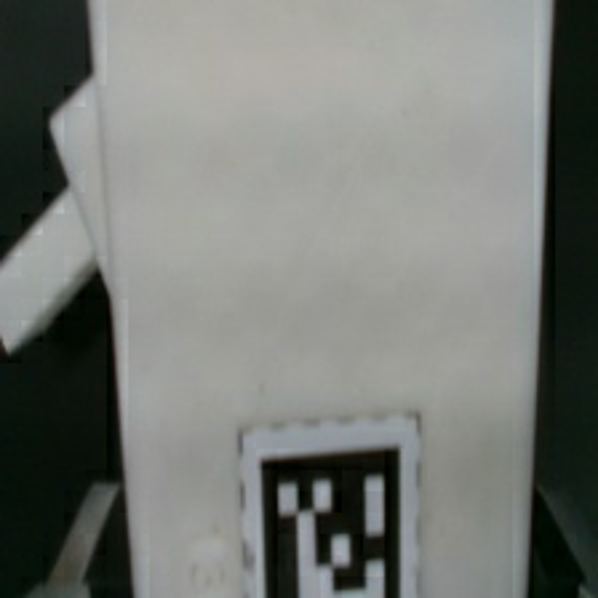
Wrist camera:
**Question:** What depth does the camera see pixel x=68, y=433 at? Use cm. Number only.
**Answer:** 24.1

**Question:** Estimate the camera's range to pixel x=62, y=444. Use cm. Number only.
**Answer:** 24.1

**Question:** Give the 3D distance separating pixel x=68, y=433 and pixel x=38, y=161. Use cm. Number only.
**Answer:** 8.6

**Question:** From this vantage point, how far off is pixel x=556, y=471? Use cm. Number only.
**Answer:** 24.1

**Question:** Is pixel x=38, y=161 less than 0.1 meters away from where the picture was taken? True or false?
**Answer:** false

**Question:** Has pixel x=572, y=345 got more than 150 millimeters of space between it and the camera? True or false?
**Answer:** true

